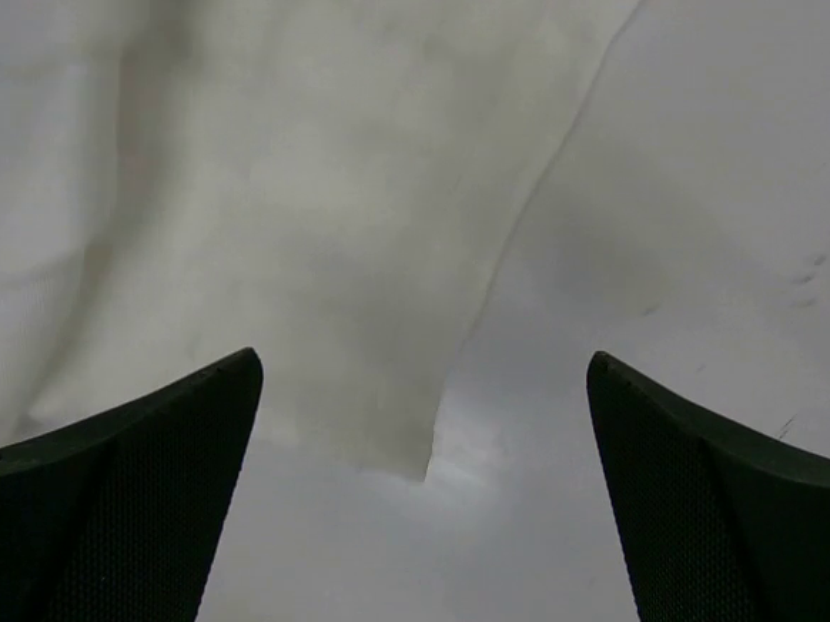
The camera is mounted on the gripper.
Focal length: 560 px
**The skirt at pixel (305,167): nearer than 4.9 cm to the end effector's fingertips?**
no

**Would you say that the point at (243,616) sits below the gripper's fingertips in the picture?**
yes

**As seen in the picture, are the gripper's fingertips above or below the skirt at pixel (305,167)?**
below

